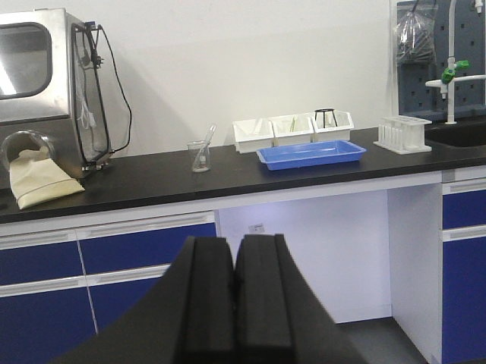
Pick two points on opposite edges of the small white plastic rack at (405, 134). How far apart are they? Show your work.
Actual size ≈ 15.8 cm
Endpoints: (379, 134), (424, 134)
Apparent size = 424 - 379 = 45 px
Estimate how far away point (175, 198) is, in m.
1.040
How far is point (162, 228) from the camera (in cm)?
107.5
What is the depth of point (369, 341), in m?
1.466
